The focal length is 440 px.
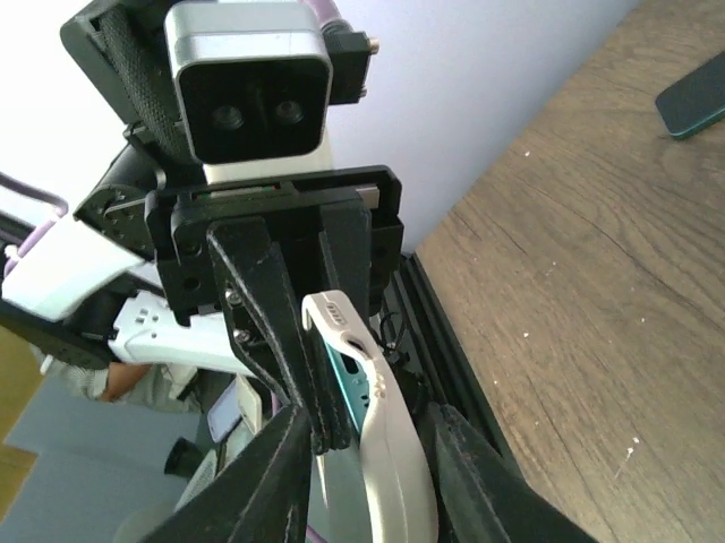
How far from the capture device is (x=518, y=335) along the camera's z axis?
0.44 m

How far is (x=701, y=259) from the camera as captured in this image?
329 mm

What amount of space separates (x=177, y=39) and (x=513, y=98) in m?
0.63

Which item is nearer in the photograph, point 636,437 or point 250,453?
point 250,453

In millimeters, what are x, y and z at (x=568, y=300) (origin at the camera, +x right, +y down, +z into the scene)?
(193, 27, 409)

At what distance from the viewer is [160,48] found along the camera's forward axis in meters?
0.18

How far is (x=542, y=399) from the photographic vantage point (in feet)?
1.25

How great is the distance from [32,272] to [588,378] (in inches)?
18.30

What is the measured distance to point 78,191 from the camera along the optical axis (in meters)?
0.63

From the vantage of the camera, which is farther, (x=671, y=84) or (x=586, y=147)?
(x=586, y=147)

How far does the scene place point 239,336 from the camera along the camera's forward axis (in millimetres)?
170

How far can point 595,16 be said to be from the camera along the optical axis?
1.960 feet

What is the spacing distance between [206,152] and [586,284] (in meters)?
0.37

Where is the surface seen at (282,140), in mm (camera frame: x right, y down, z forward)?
(-25, -42, 142)

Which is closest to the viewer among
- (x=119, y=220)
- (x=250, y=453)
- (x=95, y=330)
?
(x=250, y=453)

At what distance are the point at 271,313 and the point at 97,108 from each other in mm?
575

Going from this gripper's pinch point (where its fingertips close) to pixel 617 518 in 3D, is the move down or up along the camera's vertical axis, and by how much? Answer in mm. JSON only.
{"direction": "down", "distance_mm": 131}

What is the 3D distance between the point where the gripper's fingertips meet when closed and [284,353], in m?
0.04

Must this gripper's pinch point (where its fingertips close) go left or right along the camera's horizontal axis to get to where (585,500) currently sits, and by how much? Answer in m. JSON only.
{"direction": "right", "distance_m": 0.160}

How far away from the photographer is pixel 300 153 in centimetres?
15.1

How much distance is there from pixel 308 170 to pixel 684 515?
0.30 metres

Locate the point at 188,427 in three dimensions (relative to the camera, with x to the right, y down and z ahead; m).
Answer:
(-1.250, 1.135, 3.199)

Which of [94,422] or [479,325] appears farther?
[94,422]

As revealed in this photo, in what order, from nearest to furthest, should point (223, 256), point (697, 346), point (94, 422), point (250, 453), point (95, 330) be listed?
1. point (250, 453)
2. point (223, 256)
3. point (697, 346)
4. point (95, 330)
5. point (94, 422)

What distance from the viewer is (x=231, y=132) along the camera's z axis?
13.3cm

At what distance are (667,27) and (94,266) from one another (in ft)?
2.02

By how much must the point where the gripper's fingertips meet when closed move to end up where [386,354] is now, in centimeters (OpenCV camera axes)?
(3.3, 7.4, 47.9)
